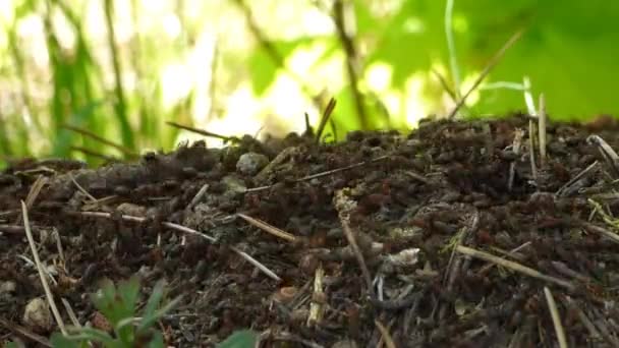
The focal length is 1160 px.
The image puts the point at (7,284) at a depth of 47.3 centimetres.
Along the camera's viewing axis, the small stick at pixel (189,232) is 48.1 centimetres out.
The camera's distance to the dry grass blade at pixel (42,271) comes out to 47.3 centimetres.
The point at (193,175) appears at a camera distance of 52.5 centimetres.
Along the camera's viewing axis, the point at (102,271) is 47.5 centimetres out.
